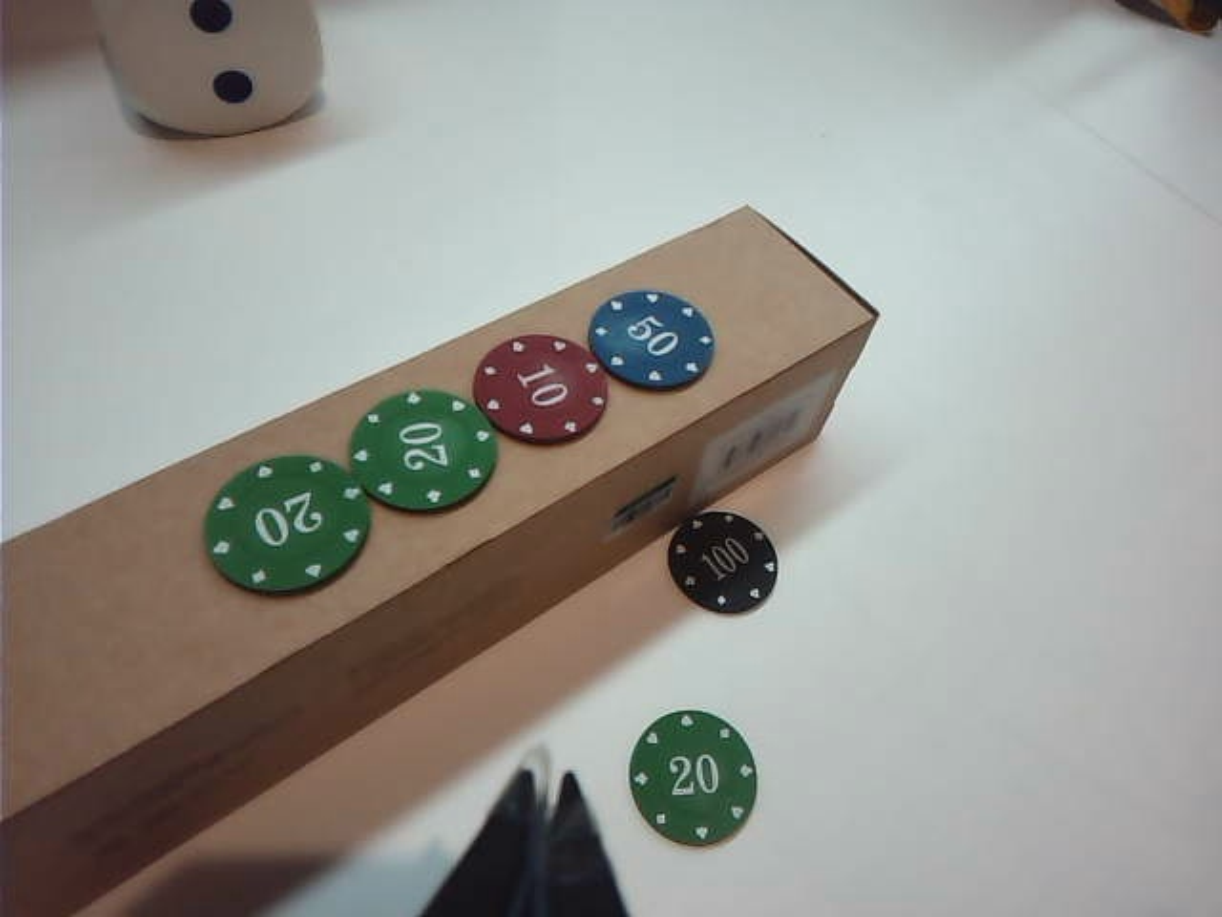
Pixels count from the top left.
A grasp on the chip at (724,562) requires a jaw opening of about 4 centimetres.
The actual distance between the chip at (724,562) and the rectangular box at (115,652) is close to 18 centimetres.
